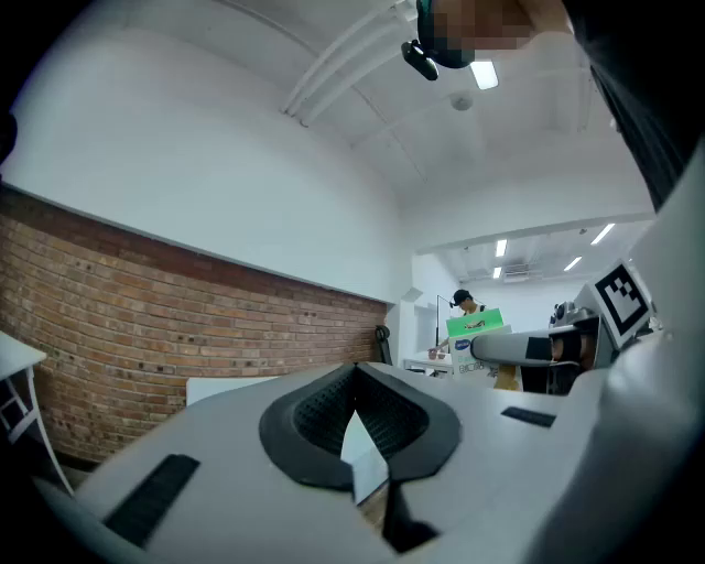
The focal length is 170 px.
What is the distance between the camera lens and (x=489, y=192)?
1518mm

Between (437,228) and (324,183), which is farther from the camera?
(437,228)

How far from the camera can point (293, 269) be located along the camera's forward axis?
3.359 feet

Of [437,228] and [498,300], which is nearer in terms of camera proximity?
[437,228]

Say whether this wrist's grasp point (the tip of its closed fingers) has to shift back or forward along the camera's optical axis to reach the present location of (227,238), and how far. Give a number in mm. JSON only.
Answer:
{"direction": "forward", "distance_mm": 626}

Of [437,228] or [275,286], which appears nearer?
[275,286]

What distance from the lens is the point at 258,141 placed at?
845 millimetres

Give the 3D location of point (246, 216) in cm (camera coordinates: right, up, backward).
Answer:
(-60.4, 36.9, -81.3)

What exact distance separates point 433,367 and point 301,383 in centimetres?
205.6

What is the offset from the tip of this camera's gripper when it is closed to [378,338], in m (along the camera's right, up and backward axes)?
(0.233, -0.490, -1.403)

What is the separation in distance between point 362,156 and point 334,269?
60.99 inches

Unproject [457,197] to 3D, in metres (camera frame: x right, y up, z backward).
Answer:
(1.335, 1.068, -1.784)

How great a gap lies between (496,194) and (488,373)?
7.642ft

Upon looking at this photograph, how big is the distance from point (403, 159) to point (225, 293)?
7.598 feet

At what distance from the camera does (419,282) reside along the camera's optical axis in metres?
2.017

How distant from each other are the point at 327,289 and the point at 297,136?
1.338 meters

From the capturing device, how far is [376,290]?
1675 mm

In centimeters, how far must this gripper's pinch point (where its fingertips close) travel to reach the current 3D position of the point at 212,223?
98.7

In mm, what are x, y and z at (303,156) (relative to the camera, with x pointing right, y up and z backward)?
(-397, 1004, -1127)

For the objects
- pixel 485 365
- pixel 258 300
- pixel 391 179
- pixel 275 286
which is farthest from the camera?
pixel 391 179

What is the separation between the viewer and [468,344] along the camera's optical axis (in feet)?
0.505

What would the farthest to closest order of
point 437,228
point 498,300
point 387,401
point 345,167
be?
point 498,300 > point 437,228 > point 345,167 > point 387,401

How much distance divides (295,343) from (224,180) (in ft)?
3.734

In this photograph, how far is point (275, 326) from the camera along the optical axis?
3.374 ft

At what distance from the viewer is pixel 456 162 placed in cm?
173.1

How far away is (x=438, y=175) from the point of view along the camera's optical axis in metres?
1.994

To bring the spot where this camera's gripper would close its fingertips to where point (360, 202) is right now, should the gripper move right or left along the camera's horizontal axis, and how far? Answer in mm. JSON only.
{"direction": "right", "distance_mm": 74}
